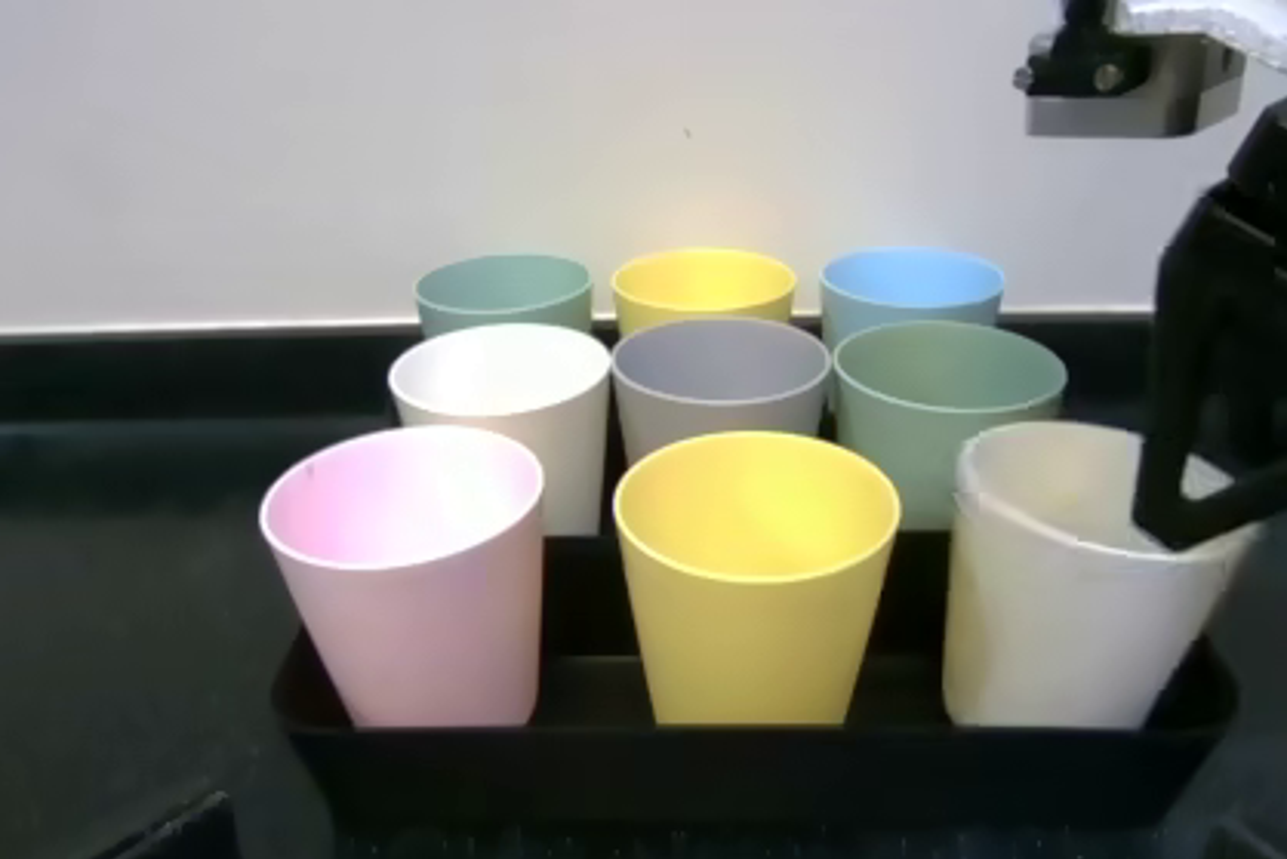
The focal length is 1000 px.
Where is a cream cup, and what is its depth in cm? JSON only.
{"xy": [1076, 586], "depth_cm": 23.9}
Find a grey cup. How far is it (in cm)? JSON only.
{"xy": [722, 377], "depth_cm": 37.1}
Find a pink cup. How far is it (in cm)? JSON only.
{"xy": [414, 571], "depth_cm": 24.1}
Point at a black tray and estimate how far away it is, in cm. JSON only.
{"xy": [746, 765], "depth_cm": 26.5}
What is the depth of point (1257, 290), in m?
0.19
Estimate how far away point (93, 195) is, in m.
0.45
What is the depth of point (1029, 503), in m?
0.28
